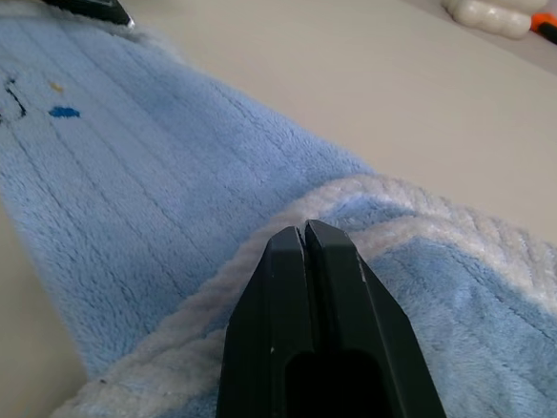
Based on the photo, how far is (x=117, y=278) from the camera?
94 mm

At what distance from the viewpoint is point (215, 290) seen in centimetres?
9.3

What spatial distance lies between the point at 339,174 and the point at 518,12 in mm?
447

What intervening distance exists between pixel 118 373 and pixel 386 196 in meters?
0.087

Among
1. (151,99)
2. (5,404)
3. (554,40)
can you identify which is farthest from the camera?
(554,40)

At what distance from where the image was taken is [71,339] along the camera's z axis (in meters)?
0.082

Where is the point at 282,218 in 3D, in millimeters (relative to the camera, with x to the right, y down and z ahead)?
(1, 3, 110)

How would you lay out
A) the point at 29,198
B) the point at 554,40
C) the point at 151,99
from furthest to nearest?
the point at 554,40 > the point at 151,99 > the point at 29,198

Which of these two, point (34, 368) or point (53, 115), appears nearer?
point (34, 368)

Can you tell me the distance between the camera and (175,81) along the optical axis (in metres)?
0.162

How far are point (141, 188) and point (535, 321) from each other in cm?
11.6

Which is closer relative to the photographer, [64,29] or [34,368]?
[34,368]

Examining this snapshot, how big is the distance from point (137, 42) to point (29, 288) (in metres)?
0.156

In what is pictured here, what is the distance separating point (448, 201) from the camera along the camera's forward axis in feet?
0.391

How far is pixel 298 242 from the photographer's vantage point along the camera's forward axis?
0.086 meters

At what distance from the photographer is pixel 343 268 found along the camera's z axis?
0.232ft

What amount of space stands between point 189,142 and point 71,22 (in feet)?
0.391

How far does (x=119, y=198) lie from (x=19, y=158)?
0.036 m

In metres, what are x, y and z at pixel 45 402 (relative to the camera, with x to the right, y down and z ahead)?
(-0.047, 0.039, 0.073)

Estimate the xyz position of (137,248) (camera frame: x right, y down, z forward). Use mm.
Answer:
(-38, 11, 101)

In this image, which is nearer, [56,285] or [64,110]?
[56,285]

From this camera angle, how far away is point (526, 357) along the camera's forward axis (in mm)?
91

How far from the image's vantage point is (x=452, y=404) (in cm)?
8.0
